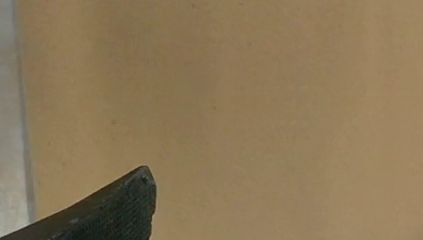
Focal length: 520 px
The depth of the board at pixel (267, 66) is 30 cm.
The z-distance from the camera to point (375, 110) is 33 cm.
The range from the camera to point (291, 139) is 31 cm.
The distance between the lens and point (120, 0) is 28 cm.
